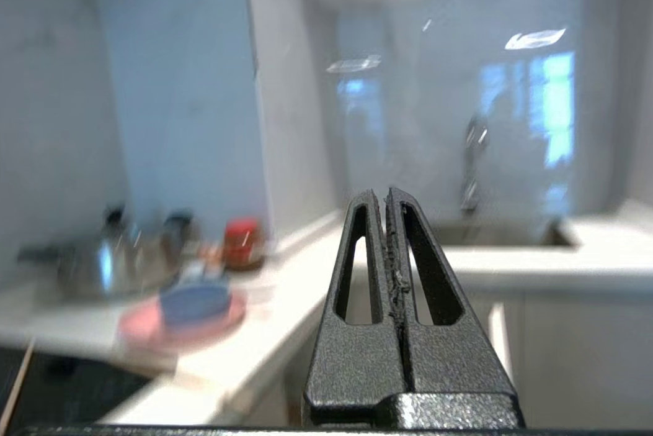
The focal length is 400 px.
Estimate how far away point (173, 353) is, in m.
0.580
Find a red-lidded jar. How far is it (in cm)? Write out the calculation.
Pixel: (244, 239)
Endpoints: (243, 218), (243, 270)
Size in pixels = 270 - 218 = 52 px
Actual size: about 12.0 cm
Distance = focal length * actual size / size in pixels = 400 * 12.0 / 52 = 92.3 cm
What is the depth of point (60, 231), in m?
0.907
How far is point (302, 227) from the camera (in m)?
1.108
